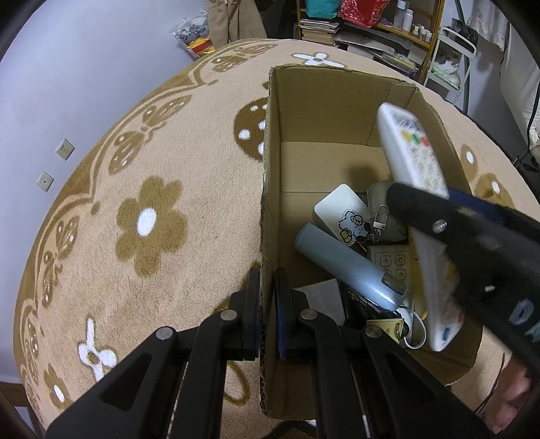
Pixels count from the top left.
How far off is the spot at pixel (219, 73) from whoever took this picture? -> 0.336 m
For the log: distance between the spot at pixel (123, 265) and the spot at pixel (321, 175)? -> 0.253 m
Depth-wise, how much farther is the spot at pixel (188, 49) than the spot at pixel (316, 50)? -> 0.458 m
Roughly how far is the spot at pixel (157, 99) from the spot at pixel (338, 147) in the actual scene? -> 0.368 m
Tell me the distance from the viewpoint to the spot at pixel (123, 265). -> 0.201 m
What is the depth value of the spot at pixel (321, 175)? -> 0.218 m
